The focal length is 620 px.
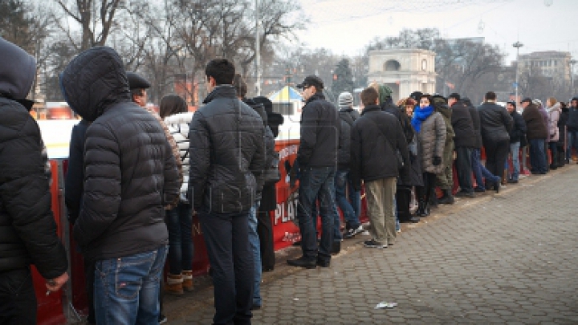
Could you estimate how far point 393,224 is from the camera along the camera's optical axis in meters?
7.89

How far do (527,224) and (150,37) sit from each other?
2290 centimetres

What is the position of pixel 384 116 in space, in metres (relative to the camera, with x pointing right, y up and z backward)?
(1.18, 0.56, -7.55)

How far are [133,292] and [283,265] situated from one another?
12.5 feet

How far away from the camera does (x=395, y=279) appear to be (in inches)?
246

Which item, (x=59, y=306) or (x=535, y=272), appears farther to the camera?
(x=535, y=272)

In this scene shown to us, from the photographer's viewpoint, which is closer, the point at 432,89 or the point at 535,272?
the point at 535,272

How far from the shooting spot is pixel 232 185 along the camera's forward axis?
4469mm

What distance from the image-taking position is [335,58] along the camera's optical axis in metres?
23.4

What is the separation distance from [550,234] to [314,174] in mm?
3891

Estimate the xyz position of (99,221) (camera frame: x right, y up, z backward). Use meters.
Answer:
(-0.93, -0.29, -3.02)

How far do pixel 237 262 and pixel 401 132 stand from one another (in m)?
3.69

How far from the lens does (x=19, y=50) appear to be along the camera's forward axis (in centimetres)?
292

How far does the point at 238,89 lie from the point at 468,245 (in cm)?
390

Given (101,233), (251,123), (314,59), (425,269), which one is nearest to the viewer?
(101,233)

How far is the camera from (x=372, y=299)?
18.3ft

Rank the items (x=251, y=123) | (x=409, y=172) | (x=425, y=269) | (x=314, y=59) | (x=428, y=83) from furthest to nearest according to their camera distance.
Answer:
(x=428, y=83) → (x=314, y=59) → (x=409, y=172) → (x=425, y=269) → (x=251, y=123)

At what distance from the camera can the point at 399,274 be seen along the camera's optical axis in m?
6.46

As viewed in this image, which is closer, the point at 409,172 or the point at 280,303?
the point at 280,303

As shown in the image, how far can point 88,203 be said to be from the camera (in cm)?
303

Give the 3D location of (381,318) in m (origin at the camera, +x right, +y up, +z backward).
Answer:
(0.76, -1.28, -5.06)

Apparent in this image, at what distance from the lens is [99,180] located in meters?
2.99

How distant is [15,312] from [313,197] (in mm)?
4197
